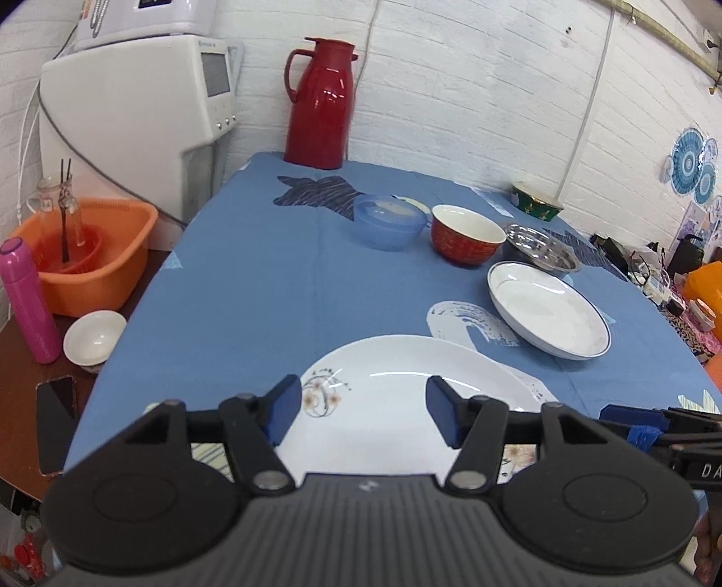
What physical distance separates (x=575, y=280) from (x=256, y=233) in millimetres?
523

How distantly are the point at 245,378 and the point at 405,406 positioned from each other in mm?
118

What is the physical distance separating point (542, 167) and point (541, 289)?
653mm

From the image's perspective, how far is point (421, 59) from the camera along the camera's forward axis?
664mm

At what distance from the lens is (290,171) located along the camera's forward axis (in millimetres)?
639

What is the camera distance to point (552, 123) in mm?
782

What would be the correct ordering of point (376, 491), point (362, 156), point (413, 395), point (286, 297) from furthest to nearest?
point (362, 156) → point (286, 297) → point (413, 395) → point (376, 491)

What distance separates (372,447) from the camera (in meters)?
0.20

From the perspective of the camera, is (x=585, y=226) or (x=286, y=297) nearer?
(x=286, y=297)

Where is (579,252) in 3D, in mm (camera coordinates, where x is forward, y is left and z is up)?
(663, -475, 110)

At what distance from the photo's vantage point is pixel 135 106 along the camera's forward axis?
43.2 centimetres

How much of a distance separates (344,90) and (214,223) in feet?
1.45

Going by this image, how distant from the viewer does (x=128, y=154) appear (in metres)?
0.49

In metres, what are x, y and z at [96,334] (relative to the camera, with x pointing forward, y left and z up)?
(0.382, 0.419, -0.053)

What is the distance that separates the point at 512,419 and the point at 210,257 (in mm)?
342

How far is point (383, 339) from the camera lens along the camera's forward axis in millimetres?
241

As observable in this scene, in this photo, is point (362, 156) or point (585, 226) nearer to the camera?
point (362, 156)

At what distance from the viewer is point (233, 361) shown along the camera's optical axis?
24.1 centimetres

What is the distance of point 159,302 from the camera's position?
0.876 feet

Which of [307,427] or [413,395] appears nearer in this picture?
[307,427]

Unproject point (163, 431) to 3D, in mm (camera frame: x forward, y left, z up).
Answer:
(78, 60, -38)

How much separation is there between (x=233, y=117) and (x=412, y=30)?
47.3 centimetres

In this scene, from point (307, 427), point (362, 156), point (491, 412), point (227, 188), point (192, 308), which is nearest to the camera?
point (491, 412)
